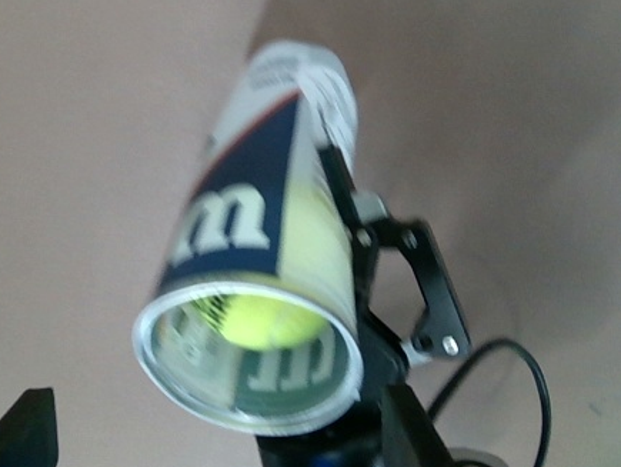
Input: Between pixel x=290, y=56 and the can at x=239, y=220, what's closest to the camera?
Output: can at x=239, y=220
Input: How far away from the viewer does the ball at x=250, y=319 sit, in cm? Number only.
Output: 21
